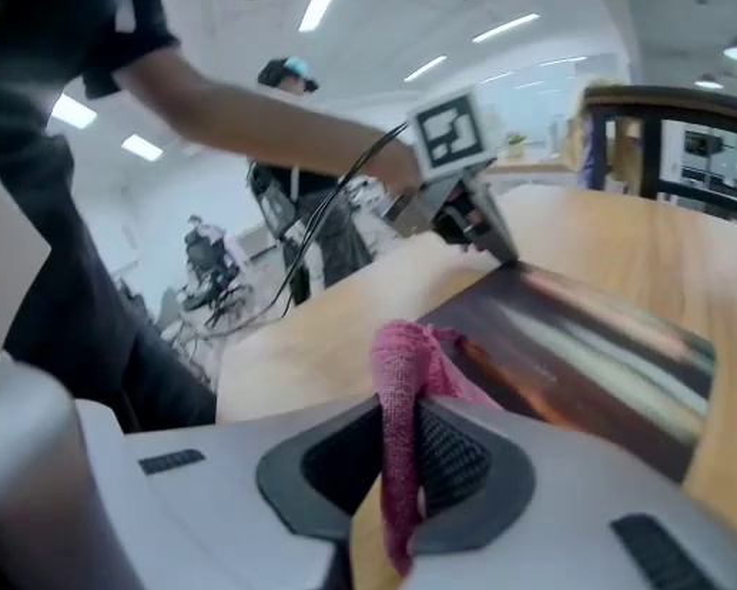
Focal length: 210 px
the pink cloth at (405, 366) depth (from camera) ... 10 centimeters
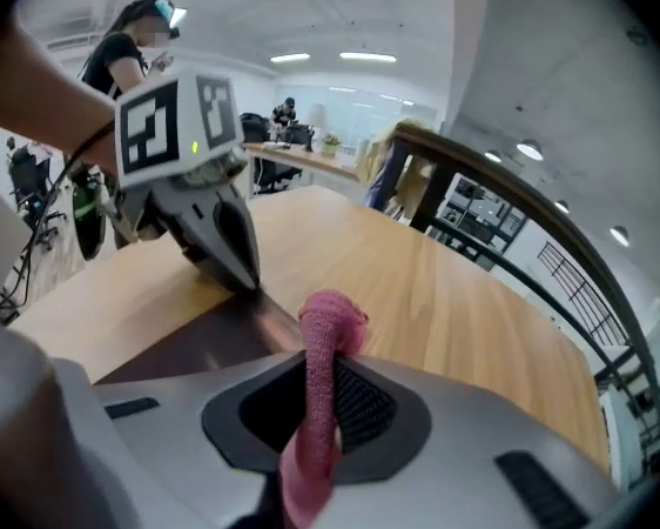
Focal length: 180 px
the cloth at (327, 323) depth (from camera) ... 10 centimeters
